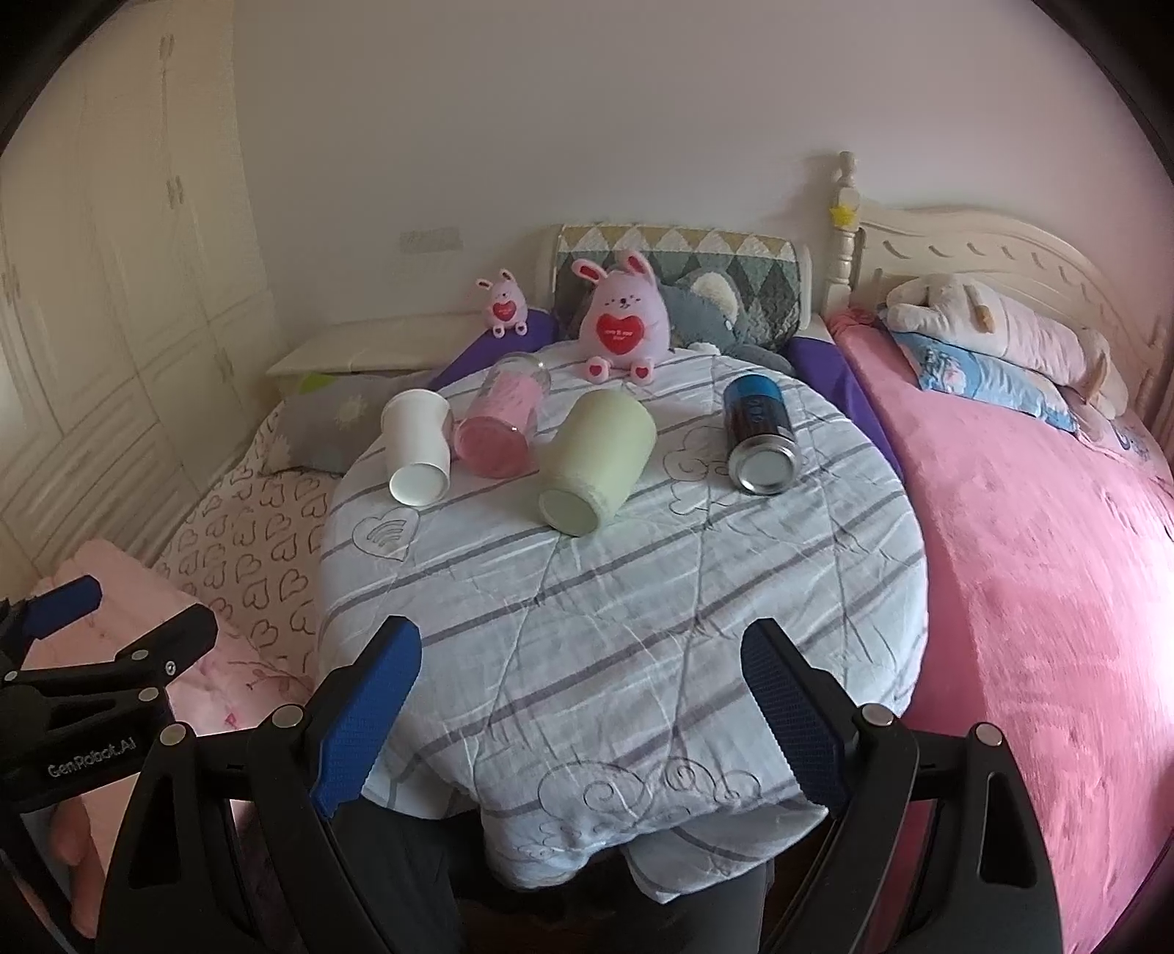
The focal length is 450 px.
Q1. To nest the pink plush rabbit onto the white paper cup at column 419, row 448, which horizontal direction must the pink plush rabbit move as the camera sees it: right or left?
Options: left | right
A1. left

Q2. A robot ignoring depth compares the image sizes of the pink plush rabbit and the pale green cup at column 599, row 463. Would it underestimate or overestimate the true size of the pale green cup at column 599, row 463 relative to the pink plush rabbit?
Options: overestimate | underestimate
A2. overestimate

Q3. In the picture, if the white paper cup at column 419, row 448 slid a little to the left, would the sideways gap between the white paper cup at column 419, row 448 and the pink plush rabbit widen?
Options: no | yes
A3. yes

